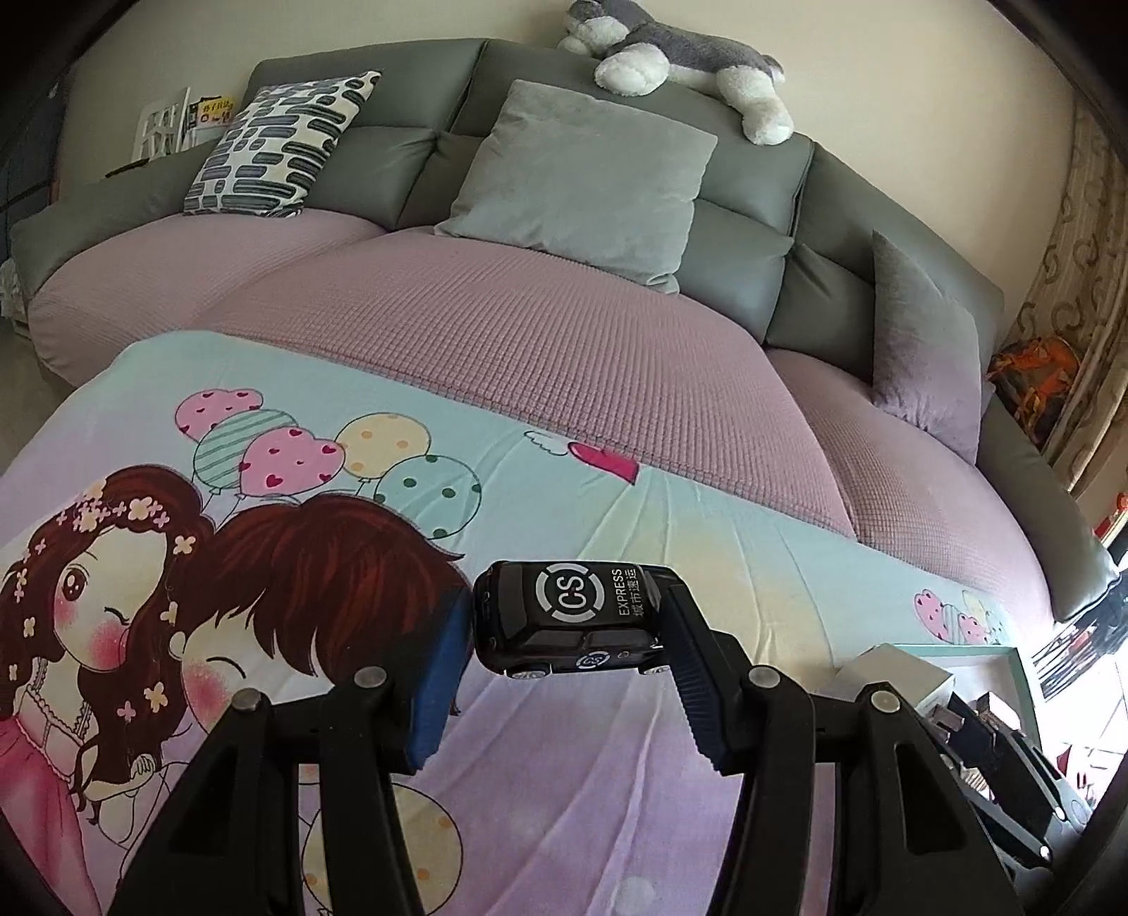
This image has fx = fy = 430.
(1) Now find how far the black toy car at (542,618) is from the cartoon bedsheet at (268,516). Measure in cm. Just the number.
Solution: 16.3
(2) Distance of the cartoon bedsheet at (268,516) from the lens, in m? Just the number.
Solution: 0.181
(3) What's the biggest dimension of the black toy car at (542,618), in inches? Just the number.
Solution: 2.0
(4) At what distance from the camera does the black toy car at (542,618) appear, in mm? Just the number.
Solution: 105
